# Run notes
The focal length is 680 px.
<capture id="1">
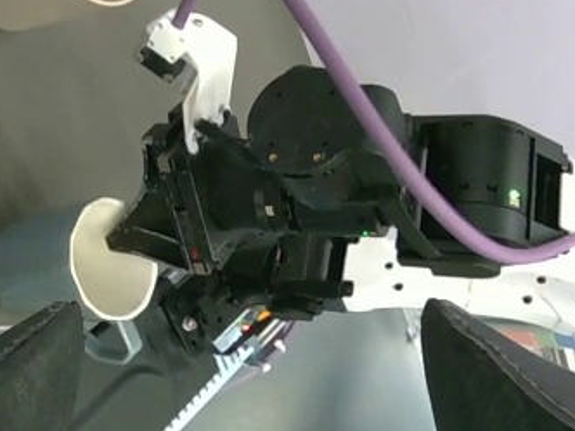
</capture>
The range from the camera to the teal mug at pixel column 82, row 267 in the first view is 18.6 inches.
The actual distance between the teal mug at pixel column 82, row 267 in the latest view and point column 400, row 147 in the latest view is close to 10.3 inches.
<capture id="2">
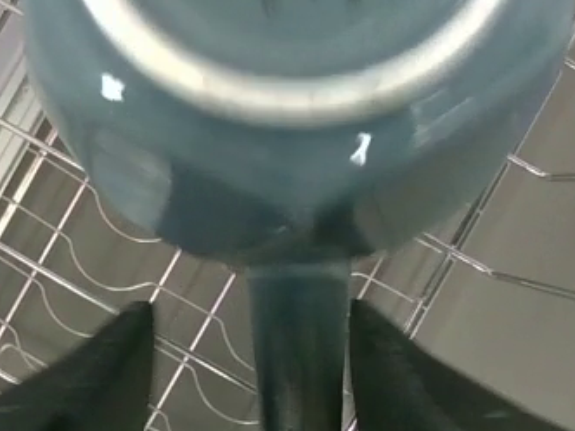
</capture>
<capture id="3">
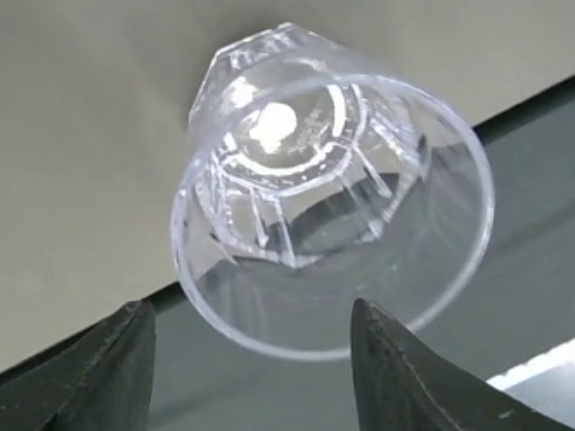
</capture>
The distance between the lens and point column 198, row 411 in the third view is 12.1 inches.
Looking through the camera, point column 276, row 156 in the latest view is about 10.2 inches away.
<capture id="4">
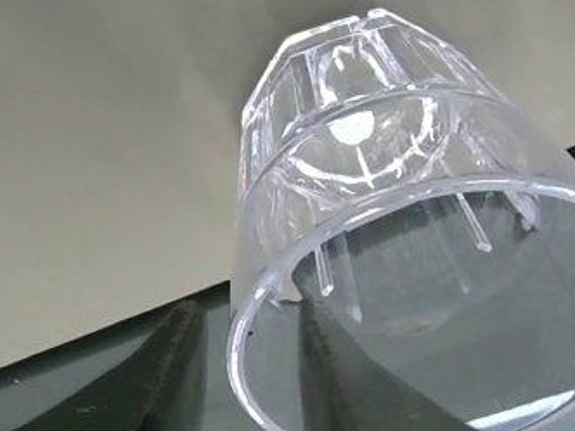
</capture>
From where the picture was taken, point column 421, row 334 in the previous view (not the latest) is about 12.1 inches away.
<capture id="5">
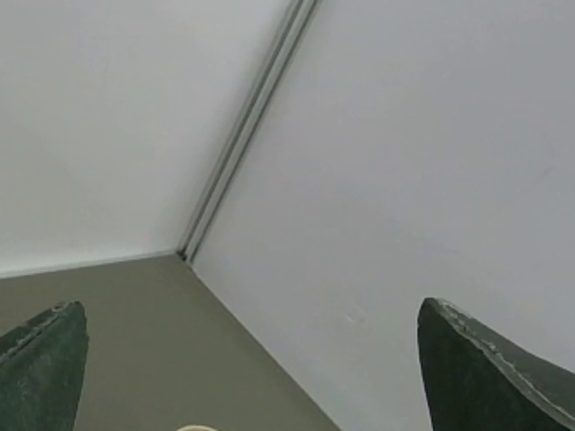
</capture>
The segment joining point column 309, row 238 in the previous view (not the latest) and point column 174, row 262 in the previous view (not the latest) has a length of 4.9 inches.
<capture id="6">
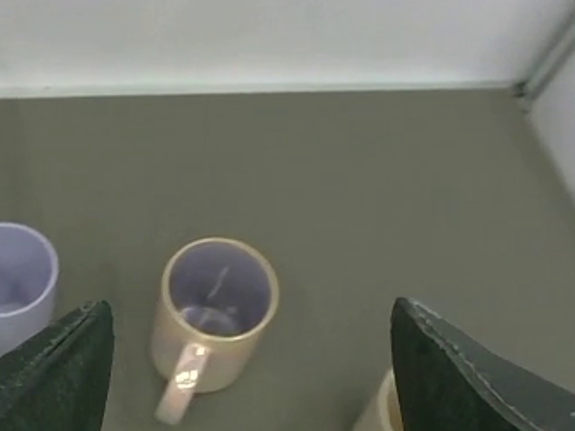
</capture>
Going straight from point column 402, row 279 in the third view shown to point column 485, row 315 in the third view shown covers 4.8 inches.
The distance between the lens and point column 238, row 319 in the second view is 18.5 inches.
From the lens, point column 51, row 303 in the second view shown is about 20.2 inches away.
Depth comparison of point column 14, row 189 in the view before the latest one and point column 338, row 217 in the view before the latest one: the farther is point column 338, row 217 in the view before the latest one.
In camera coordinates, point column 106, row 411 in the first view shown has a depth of 22.3 inches.
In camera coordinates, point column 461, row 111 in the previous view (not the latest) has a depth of 35.7 inches.
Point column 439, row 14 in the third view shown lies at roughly 9.6 inches from the camera.
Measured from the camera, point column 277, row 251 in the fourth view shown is 4.7 inches away.
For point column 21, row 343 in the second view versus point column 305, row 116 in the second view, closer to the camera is point column 305, row 116 in the second view.
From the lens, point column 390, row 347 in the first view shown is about 36.5 inches away.
